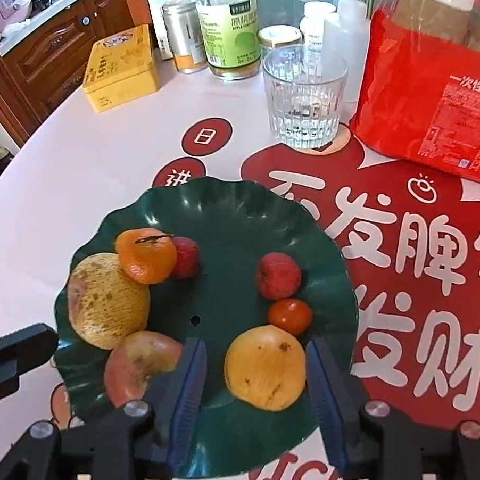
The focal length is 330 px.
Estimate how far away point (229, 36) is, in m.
0.324
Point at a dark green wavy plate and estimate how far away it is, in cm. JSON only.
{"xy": [237, 221], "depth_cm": 27.2}
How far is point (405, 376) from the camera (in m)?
0.222
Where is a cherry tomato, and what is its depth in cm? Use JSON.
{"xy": [290, 314], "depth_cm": 22.3}
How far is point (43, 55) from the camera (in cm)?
87.5
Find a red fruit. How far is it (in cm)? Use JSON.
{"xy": [279, 273], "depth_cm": 23.0}
